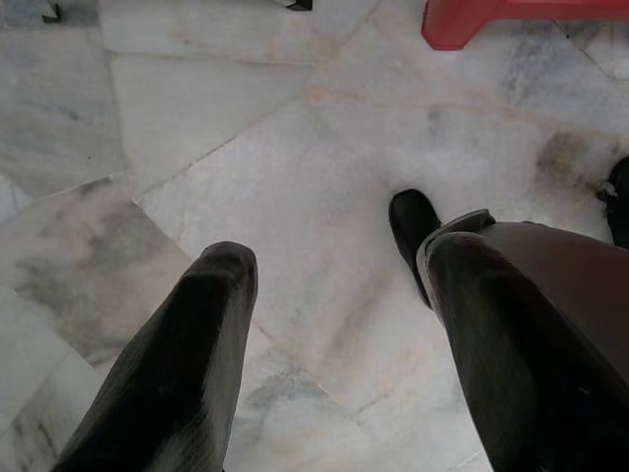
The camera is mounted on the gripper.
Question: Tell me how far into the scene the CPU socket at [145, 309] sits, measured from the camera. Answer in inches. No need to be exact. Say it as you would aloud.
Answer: not visible

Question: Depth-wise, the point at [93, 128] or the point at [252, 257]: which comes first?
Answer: the point at [252, 257]

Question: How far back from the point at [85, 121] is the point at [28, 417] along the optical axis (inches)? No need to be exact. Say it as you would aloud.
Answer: five inches

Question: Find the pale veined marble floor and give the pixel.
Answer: [247, 147]

